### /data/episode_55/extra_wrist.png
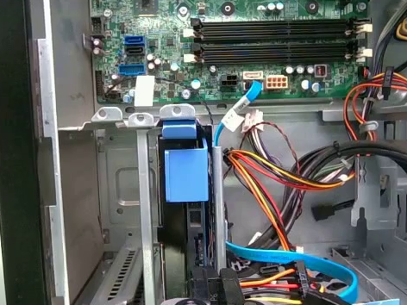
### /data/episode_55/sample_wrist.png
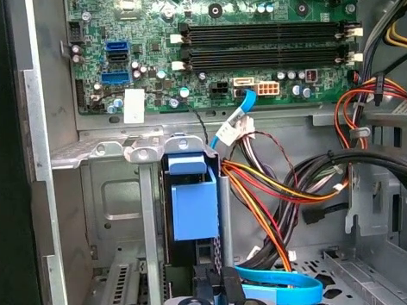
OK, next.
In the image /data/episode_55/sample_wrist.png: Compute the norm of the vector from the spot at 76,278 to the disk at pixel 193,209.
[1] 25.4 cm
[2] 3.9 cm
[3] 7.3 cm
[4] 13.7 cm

[4] 13.7 cm

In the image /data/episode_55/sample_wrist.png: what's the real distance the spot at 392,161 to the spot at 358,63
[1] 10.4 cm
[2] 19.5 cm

[1] 10.4 cm

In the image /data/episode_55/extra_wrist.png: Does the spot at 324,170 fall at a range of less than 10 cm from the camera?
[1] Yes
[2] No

[2] No

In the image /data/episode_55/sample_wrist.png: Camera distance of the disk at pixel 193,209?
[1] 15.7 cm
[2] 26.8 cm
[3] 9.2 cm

[1] 15.7 cm

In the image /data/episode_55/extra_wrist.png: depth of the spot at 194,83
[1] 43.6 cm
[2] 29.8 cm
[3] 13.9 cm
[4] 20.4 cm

[2] 29.8 cm

